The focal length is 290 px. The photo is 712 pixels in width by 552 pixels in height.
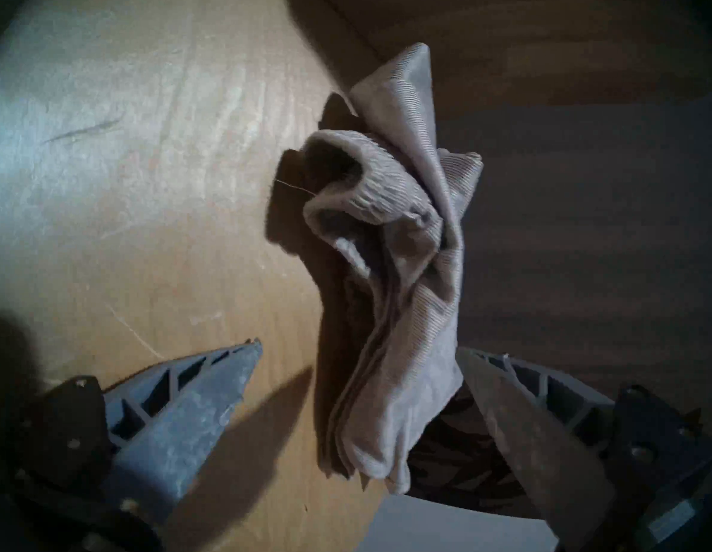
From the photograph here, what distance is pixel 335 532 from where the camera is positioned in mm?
192

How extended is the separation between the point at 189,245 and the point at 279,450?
108 millimetres

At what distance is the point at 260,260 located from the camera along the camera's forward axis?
0.412ft

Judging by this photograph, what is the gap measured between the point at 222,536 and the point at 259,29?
0.226 metres

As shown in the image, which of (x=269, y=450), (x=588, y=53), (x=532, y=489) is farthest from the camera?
(x=588, y=53)

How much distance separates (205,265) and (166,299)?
18mm

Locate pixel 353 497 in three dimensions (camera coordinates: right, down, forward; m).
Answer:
(-0.002, 0.176, 0.215)

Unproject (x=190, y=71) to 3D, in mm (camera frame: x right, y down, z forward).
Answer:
(-59, -72, 89)

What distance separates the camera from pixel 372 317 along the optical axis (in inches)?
7.36

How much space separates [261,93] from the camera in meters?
0.120

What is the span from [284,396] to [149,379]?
0.273 feet

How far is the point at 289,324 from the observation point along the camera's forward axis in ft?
0.477

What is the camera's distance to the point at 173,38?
8.0 centimetres

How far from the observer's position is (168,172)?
8.7 cm

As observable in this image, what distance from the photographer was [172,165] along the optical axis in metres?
0.088

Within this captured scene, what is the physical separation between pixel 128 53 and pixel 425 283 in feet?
0.495

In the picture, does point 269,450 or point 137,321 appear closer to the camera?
point 137,321

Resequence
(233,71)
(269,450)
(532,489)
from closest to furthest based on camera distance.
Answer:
(532,489)
(233,71)
(269,450)

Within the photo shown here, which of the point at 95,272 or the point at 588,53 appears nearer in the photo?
the point at 95,272

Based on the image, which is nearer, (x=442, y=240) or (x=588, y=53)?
(x=442, y=240)

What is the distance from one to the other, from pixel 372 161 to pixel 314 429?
0.149 m

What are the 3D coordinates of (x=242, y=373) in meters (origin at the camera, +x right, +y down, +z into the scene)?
(-0.039, 0.033, 0.097)

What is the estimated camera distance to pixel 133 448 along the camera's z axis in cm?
5.1
